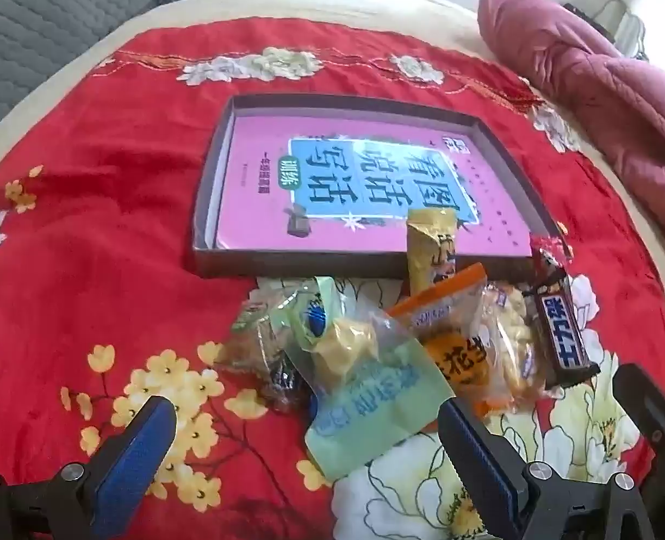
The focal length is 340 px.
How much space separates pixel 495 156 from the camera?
1.130 feet

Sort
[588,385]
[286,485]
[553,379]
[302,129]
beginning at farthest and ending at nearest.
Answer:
[302,129]
[588,385]
[553,379]
[286,485]

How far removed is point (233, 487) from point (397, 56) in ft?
2.046

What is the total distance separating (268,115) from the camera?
1.122ft

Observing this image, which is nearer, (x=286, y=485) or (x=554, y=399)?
(x=286, y=485)

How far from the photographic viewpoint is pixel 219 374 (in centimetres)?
17.8

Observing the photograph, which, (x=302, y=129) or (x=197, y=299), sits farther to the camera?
(x=302, y=129)

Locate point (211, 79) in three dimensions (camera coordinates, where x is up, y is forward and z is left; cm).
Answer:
(26.5, 38.4, 15.8)

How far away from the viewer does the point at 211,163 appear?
253 mm

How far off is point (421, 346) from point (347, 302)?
0.069 metres

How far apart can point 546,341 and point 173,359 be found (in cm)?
23.9

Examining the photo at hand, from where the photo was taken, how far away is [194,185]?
0.862 ft

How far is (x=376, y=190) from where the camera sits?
0.949ft

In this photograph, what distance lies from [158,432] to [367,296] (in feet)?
0.523

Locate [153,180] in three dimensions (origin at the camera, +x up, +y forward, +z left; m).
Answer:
(0.084, 0.262, 0.158)

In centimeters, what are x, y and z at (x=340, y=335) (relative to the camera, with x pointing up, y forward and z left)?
(-3.1, 15.5, -0.4)

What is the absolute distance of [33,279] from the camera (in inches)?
7.20

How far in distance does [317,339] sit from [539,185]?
346 mm

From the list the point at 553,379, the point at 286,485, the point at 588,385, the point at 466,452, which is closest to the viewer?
the point at 466,452

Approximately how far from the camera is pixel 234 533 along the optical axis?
126 mm

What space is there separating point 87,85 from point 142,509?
1.827 ft

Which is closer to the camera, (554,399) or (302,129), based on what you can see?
(554,399)

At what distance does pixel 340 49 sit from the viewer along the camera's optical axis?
0.484 m
